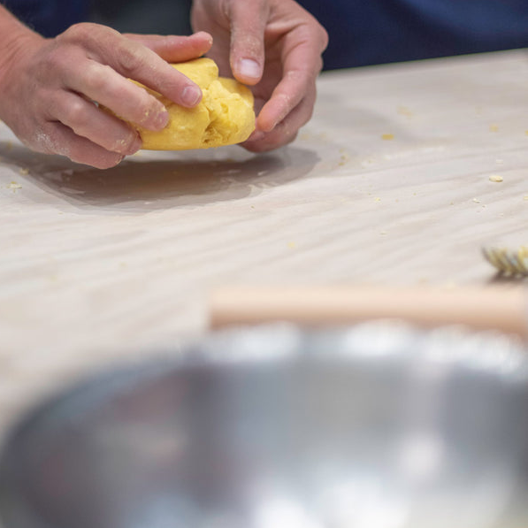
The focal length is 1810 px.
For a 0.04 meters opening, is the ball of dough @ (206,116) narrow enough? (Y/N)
N
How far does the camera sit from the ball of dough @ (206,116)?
Approximately 1134 millimeters.
